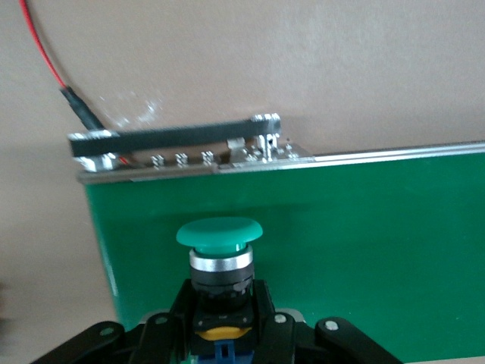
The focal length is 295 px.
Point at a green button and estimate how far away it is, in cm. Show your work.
Pixel: (220, 236)
Edges: (177, 235), (262, 235)
Size in pixels = 262 − 177 = 85 px
Actual size ≈ 3.9 cm
Distance from the camera = focal length × actual size / size in pixels = 295 × 3.9 / 85 = 13.5 cm
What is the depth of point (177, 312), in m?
0.12
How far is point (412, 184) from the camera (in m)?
0.17
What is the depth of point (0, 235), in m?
0.24
